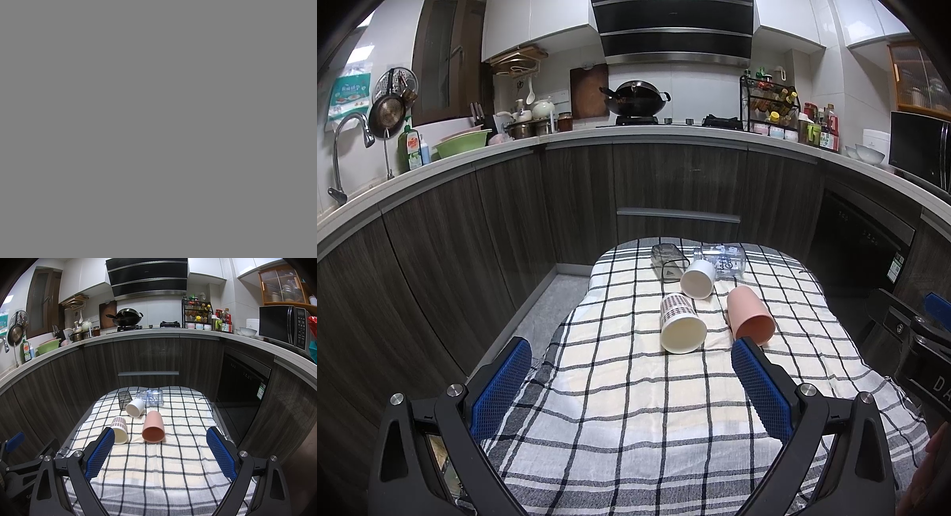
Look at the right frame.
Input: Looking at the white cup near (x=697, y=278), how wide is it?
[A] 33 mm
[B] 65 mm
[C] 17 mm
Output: B
